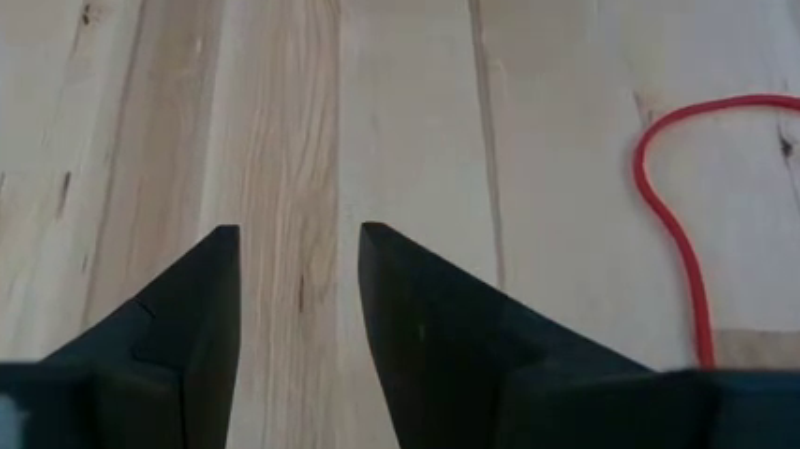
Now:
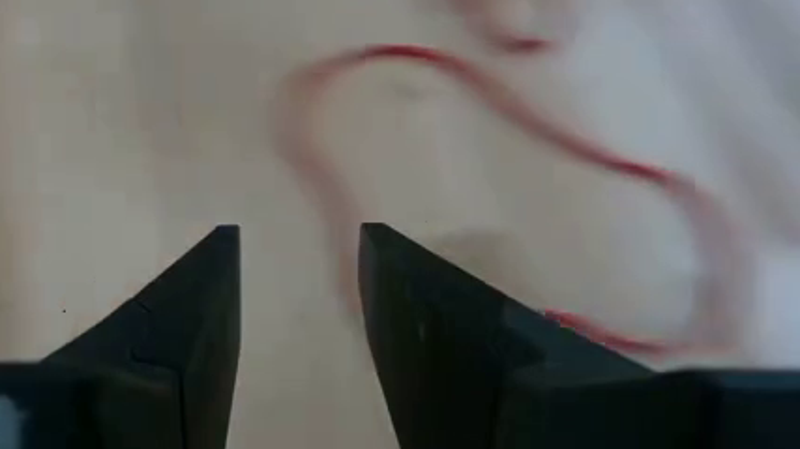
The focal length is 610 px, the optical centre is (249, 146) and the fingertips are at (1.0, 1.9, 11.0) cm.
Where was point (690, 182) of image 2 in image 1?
out of view
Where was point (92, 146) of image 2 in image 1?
[420, 152]
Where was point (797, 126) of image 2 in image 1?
out of view
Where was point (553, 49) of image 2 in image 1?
out of view
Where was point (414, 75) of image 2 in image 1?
out of view
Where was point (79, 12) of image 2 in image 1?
[418, 17]
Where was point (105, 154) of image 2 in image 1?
[433, 162]
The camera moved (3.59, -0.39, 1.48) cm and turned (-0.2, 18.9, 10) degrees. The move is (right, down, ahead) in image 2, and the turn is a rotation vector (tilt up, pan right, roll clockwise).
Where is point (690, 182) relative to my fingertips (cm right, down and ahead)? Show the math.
Match in image 1: out of view, so can't triangulate
Depth by eye ≈ 17.6 cm
Right of the camera ≈ 12.9 cm
Down from the camera ≈ 1.1 cm
From the fingertips = (right, down, depth) − fingertips = (12.9, 1.1, 17.6) − (1.0, 1.9, 11.0) = (11.9, -0.8, 6.6) cm
Between the fingers? no
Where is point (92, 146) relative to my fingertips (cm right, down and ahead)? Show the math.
Match in image 1: (420, 152)
Lens distortion: small
With the camera's turn undone = (420, 152) rotated by (0.2, -18.9, -10) degrees = (214, 138)
Disparity in x = 214 − 92 = 122 px
Pixels from centre = 214 − 249 = -35 px
Depth = (focal length × move right − pixels from centre × move ahead) / disparity = (610 × 3.59 − (-35) × 1.48) / 122 = (2189.9 − (-51.8)) / 122 = 2241.7 / 122 = 18.4 cm
Right of the camera = (x − centre x) × depth / focal length = (92 − 249) × 18.4 / 610 = -4.7 cm
Down from the camera = (y − centre y) × depth / focal length = (146 − 146) × 18.4 / 610 = 0.0 cm
From the fingertips = (right, down, depth) − fingertips = (-4.7, 0.0, 18.4) − (1.0, 1.9, 11.0) = (-5.7, -1.9, 7.4) cm
Between the fingers? no
